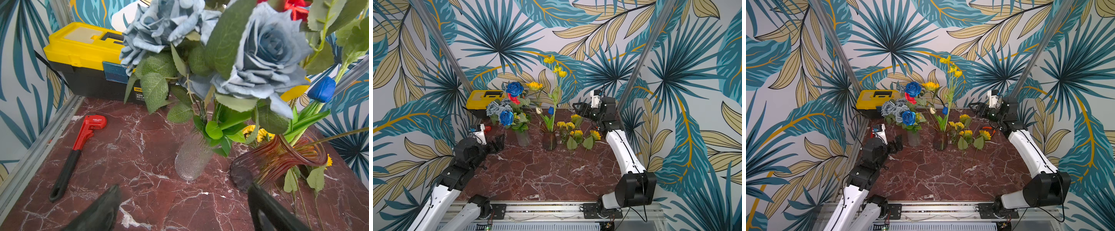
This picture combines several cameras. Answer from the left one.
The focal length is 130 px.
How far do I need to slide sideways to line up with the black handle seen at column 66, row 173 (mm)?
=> Just about 275 mm to the left.
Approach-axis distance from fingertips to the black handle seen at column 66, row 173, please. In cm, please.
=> 14.9 cm in the pointing direction.
